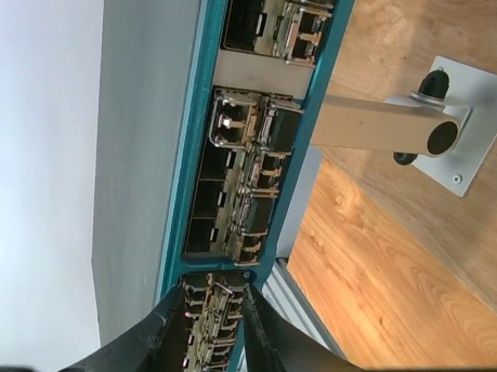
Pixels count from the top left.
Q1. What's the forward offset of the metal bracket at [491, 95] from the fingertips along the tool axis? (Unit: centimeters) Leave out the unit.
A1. 23.8

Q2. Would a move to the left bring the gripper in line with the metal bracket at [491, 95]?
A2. nope

